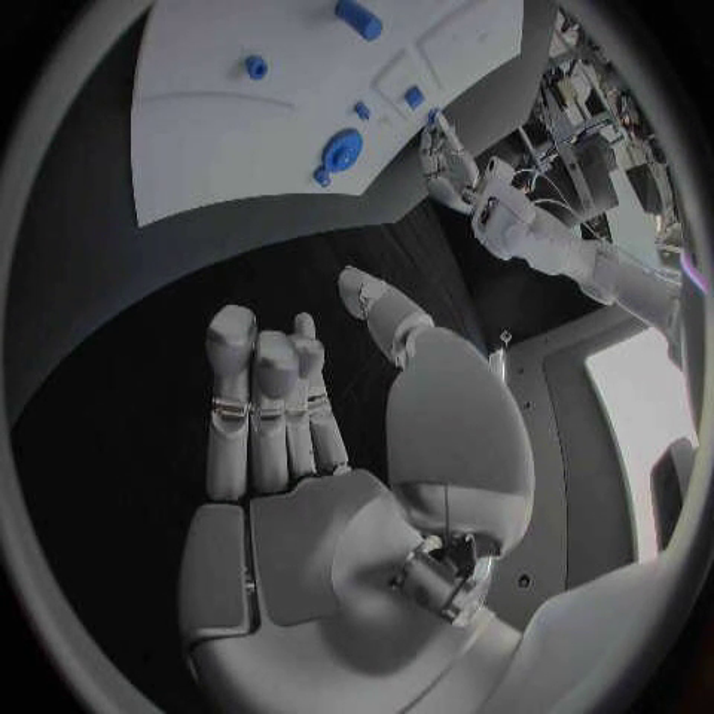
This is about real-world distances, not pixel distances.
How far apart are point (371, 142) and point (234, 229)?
8.90 inches

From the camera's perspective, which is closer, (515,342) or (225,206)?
(225,206)

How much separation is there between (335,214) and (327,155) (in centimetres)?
20.3

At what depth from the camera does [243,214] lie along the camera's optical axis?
0.23 metres

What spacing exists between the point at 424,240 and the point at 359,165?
1.77 m

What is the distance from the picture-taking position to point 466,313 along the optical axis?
7.810 feet

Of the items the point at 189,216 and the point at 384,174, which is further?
the point at 384,174

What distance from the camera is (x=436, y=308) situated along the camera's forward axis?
170.3 cm

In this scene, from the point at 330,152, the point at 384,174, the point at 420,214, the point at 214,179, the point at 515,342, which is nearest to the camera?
the point at 214,179

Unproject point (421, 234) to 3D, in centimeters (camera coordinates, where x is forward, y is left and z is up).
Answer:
(174.4, -69.3, 94.4)

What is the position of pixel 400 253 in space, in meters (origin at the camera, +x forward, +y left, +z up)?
(1.417, -0.383, 0.619)

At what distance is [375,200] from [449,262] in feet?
7.21

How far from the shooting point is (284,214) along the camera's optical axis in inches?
11.41

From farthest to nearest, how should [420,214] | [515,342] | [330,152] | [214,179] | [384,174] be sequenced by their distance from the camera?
[515,342] → [420,214] → [384,174] → [330,152] → [214,179]

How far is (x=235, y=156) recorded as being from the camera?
0.458 feet

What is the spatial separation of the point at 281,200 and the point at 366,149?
0.14m

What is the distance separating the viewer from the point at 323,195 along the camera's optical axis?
310 mm

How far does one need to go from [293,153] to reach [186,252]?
0.17m

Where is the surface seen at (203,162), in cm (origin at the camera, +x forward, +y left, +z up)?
(12.0, 13.3, 14.0)

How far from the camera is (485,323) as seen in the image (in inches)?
115.17

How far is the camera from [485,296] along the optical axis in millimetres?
2651

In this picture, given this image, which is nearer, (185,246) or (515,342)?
(185,246)

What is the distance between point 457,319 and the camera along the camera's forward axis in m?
2.09
